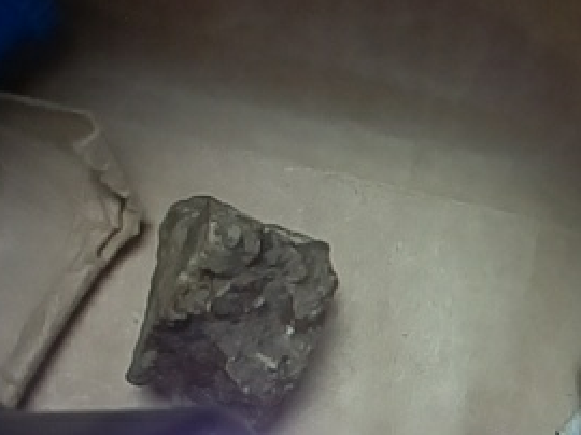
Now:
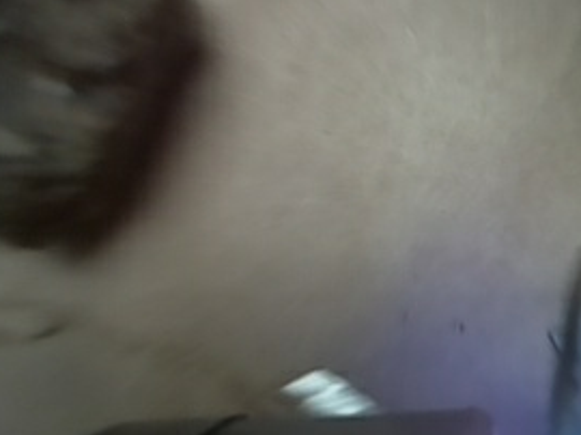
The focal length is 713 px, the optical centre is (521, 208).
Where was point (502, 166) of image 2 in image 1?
[507, 336]
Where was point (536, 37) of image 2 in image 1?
[511, 258]
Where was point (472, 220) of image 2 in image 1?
[497, 371]
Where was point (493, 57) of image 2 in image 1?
[490, 274]
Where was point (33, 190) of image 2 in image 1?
[282, 386]
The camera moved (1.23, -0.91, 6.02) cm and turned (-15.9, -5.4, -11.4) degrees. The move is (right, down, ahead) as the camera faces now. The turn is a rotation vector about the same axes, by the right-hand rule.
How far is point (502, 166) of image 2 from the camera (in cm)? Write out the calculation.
Match in image 1: (507, 336)
Lens distortion: small
Corrected for the turn = (507, 336) rotated by (15.9, 5.4, 11.4) degrees = (569, 139)
Parallax in x = 569 - 502 = 67 px
Pixels from centre = 569 - 521 = 48 px
Depth = (focal length × move right - pixels from centre × move ahead) / parallax = (713 × 1.23 - 48 × 6.02) / 67 = (876.99 - 288.96) / 67 = 588.03 / 67 = 8.8 cm
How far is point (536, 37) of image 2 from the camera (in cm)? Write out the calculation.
Match in image 1: (511, 258)
Lens distortion: small
Corrected for the turn = (511, 258) rotated by (15.9, 5.4, 11.4) degrees = (589, 63)
Parallax in x = 589 - 536 = 53 px
Pixels from centre = 589 - 521 = 68 px
Depth = (focal length × move right - pixels from centre × move ahead) / parallax = (713 × 1.23 - 68 × 6.02) / 53 = (876.99 - 409.36) / 53 = 467.63 / 53 = 8.8 cm
